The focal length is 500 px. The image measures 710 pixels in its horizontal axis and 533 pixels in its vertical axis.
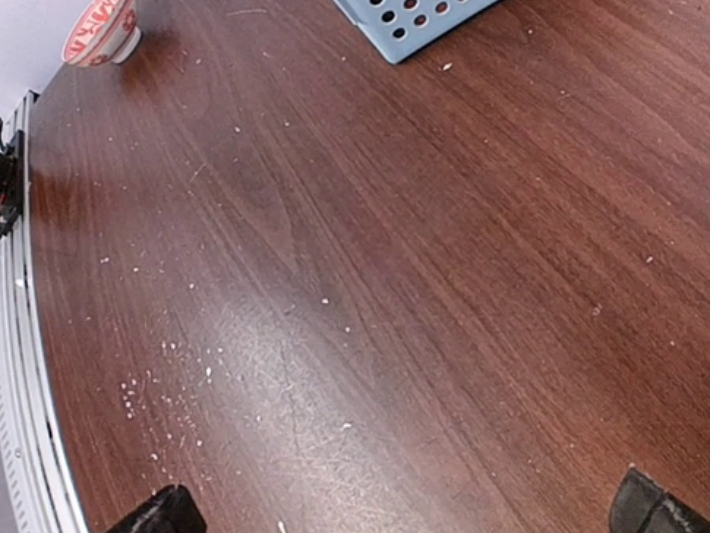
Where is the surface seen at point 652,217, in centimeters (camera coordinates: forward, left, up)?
(19.2, -13.1, 2.1)

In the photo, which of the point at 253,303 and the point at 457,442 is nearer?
the point at 457,442

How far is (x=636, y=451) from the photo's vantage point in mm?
169

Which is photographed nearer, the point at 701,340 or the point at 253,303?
the point at 701,340

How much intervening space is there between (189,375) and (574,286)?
23.0cm

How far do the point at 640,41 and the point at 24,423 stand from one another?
22.70 inches

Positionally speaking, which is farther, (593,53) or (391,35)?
(391,35)

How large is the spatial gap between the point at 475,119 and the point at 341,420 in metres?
0.171

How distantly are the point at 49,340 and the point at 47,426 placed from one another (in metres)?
0.081

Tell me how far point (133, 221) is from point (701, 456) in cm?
40.8

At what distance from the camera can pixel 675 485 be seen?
156 millimetres

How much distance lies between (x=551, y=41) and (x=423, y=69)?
0.078 meters

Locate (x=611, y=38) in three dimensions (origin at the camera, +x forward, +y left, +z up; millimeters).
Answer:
(225, -137, 124)

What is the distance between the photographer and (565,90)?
0.230m

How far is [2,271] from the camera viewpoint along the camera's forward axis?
0.515 m

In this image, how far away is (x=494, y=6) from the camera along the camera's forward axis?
0.269 m

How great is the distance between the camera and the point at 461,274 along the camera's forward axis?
9.07 inches

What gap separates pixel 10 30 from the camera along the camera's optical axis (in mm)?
610

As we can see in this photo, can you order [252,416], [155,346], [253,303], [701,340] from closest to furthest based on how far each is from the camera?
[701,340] → [252,416] → [253,303] → [155,346]

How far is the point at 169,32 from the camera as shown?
470 millimetres

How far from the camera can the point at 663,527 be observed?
0.071 m

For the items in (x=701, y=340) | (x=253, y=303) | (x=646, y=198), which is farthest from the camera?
(x=253, y=303)

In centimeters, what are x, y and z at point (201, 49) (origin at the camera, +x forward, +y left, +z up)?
(41.9, 14.7, 20.0)
